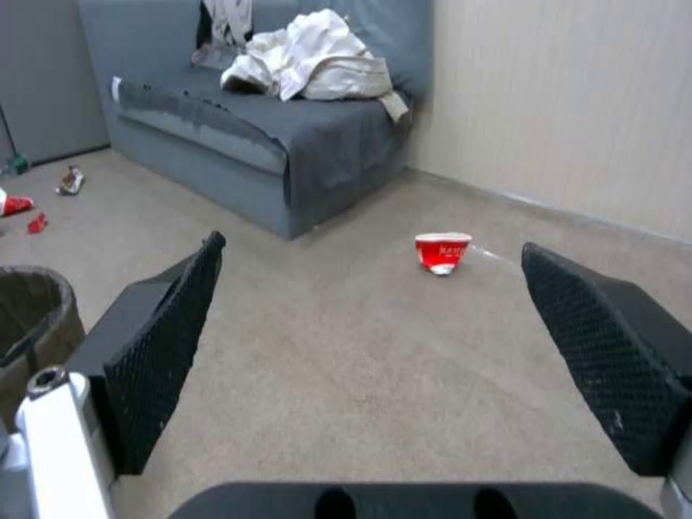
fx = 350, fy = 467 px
**Question:** how far the point at (175, 203) from the point at (516, 214)
I need it in metres. Number only.
**Answer:** 1.29

**Question:** In this photo, does the point at (341, 40) lie less than 2.3 m from the point the shot was taken from? True or false?
**Answer:** true

**Question:** quick check: the point at (175, 203) or the point at (610, 76) closer to cam?
**Answer:** point at (610, 76)

**Question:** Could you estimate how far the point at (254, 309) is from the camera (metres)? Number only.
**Answer:** 0.88

**Question:** Along the viewing direction, how far away is the point at (516, 214) (metres)? Number only.
**Answer:** 1.28

**Question:** how far away is the point at (254, 309) from the point at (513, 106)
I need it in metres. Number only.
**Answer:** 1.08

**Question:** Straight-line distance, the point at (610, 76) to the point at (341, 40) (metres)? Number only.
**Answer:** 0.87

**Question:** distance from camera to the point at (513, 106) (metres)? Number only.
**Answer:** 1.30

